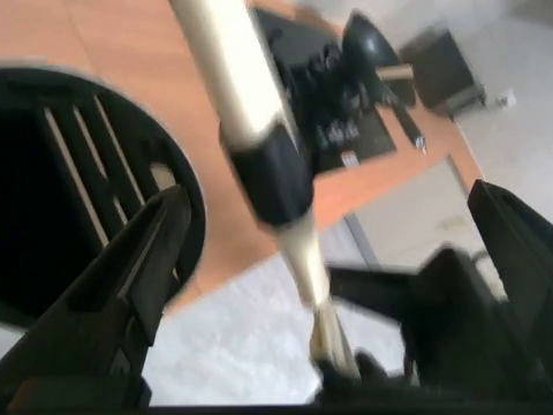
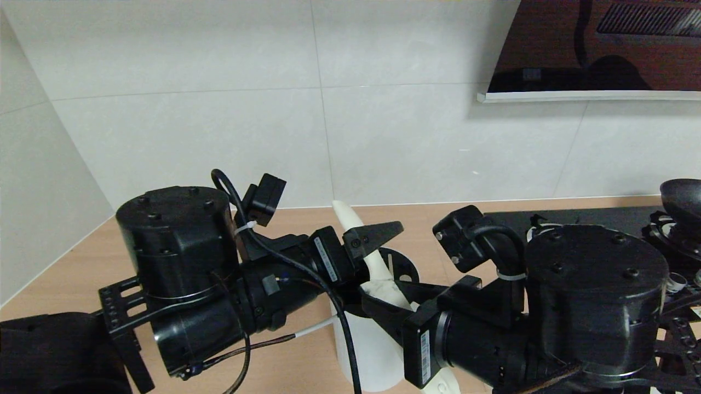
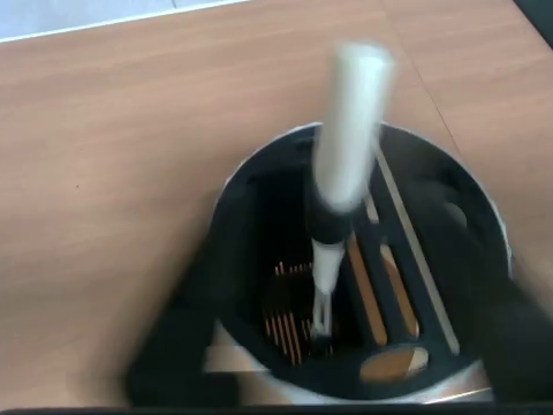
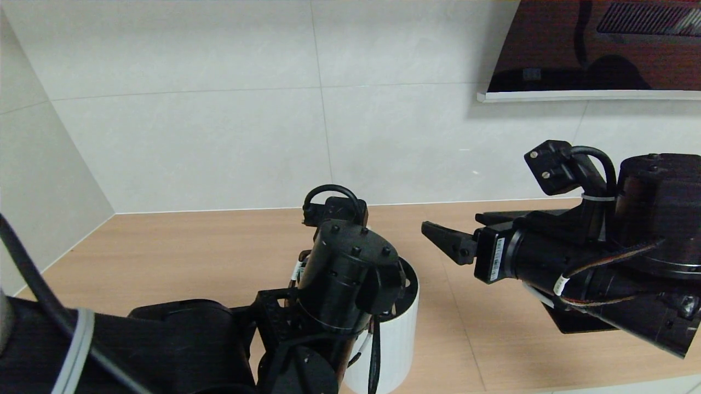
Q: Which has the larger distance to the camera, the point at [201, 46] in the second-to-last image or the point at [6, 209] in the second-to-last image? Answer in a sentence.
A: Measured from the camera, the farther of the point at [201, 46] in the second-to-last image and the point at [6, 209] in the second-to-last image is the point at [201, 46] in the second-to-last image.
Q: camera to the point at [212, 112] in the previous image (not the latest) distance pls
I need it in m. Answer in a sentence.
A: From where the picture was taken, the point at [212, 112] in the previous image (not the latest) is about 0.48 m away.
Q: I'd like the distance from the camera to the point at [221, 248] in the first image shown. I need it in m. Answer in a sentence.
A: The point at [221, 248] in the first image shown lies at roughly 0.49 m from the camera.
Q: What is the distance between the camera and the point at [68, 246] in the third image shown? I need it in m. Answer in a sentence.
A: The estimated depth of the point at [68, 246] in the third image shown from the camera is 0.40 m.
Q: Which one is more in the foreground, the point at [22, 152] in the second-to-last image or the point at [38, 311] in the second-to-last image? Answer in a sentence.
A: Measured from the camera, the closer of the point at [22, 152] in the second-to-last image and the point at [38, 311] in the second-to-last image is the point at [38, 311] in the second-to-last image.
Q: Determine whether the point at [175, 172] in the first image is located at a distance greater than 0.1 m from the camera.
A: Yes.
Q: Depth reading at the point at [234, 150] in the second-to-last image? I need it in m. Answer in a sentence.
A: Along the camera's viewing axis, the point at [234, 150] in the second-to-last image is 0.44 m out.
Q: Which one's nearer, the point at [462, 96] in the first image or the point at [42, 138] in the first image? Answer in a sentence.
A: Comparing the point at [462, 96] in the first image with the point at [42, 138] in the first image, the nearer to the camera is the point at [42, 138] in the first image.
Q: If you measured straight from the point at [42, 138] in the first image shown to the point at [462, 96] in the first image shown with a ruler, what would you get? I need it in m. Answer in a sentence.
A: The distance from the point at [42, 138] in the first image shown to the point at [462, 96] in the first image shown is 1.67 m.
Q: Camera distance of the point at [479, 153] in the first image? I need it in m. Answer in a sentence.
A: The z-distance from the camera to the point at [479, 153] in the first image is 1.80 m.
